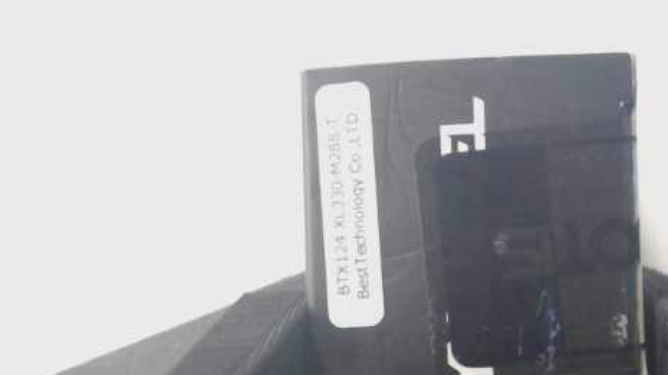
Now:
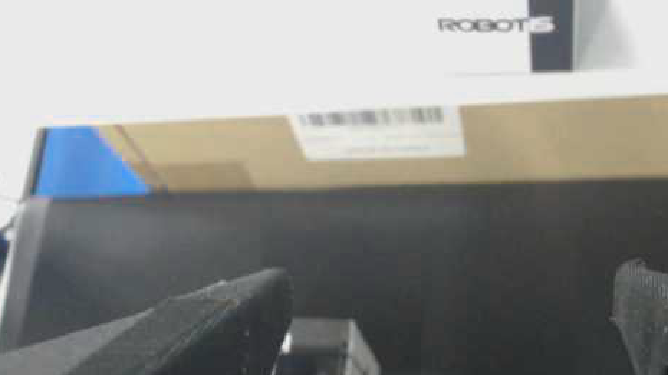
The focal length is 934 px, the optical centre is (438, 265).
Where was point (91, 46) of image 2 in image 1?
out of view
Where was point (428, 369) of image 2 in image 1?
out of view
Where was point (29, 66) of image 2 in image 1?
out of view
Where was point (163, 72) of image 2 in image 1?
out of view
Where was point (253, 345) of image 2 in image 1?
on the gripper
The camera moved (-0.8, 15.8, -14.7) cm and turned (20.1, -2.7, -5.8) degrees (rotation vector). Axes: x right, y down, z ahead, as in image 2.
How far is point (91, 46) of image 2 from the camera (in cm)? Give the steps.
In image 1: out of view, so can't triangulate
Depth ~ 33.8 cm
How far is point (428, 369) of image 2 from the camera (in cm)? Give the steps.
In image 1: out of view, so can't triangulate
Depth ~ 37.9 cm
